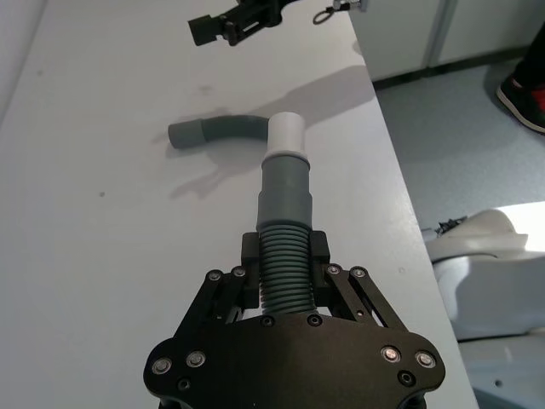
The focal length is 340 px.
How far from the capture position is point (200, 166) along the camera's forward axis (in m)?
0.351

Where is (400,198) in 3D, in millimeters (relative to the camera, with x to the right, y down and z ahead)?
(123, -7, 319)

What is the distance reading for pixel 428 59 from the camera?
1.242 m

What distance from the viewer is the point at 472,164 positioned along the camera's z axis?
1.136 metres

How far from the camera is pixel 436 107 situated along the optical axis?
1265 millimetres

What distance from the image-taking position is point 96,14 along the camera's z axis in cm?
49.7

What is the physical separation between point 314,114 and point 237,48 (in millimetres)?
150

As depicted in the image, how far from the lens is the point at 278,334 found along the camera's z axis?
112 millimetres

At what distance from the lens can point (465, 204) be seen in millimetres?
1072

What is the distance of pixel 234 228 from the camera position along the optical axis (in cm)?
31.6

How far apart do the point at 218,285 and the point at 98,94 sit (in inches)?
14.85

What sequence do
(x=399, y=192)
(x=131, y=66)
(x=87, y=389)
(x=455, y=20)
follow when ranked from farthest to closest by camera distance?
(x=455, y=20) > (x=131, y=66) > (x=399, y=192) > (x=87, y=389)

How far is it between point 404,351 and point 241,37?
250 mm

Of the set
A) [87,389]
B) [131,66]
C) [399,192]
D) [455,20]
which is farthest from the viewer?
[455,20]

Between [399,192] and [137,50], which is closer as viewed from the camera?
[399,192]

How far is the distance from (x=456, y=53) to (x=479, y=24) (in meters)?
0.111

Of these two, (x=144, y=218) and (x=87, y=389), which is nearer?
(x=87, y=389)

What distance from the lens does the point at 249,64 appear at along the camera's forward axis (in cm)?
41.4

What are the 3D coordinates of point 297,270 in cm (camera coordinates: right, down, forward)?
(1.2, 3.0, 15.7)

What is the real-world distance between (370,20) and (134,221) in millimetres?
1051

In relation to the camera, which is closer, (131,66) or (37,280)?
(37,280)

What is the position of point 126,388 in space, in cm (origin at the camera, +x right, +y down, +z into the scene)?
(-11.2, 14.2, 25.7)

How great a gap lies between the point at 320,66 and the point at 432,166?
2.945 feet
